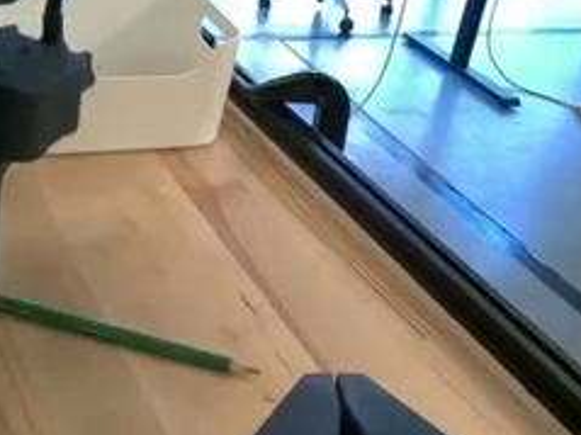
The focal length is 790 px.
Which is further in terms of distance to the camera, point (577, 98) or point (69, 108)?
point (577, 98)

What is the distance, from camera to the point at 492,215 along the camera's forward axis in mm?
2410

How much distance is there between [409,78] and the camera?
3.278 m

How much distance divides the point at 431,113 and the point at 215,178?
2.573m

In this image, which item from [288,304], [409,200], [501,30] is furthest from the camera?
[501,30]

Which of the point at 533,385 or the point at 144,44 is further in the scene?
the point at 144,44

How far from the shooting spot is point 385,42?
3.611 m

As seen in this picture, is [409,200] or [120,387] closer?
[120,387]

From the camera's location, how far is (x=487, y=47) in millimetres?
3765

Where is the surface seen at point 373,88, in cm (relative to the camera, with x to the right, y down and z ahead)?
(32.3, -50.1, 314.0)

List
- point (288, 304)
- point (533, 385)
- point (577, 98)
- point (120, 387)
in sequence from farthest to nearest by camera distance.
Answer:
point (577, 98) > point (288, 304) > point (533, 385) > point (120, 387)

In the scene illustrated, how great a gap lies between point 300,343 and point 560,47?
12.875 feet

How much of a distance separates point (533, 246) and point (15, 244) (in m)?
2.044

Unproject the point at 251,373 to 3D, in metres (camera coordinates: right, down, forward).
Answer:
(-0.019, 0.076, 0.379)

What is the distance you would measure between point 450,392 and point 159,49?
0.384 meters

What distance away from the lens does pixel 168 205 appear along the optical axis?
1.639 ft

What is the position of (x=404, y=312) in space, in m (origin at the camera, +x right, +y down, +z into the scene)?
(0.064, 0.054, 0.444)

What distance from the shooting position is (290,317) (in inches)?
16.61

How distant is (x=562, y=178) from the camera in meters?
2.703

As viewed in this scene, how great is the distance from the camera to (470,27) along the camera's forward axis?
339.5cm

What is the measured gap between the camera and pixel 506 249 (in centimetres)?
225.6

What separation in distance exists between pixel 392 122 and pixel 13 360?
259.6cm

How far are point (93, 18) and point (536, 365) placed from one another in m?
0.424
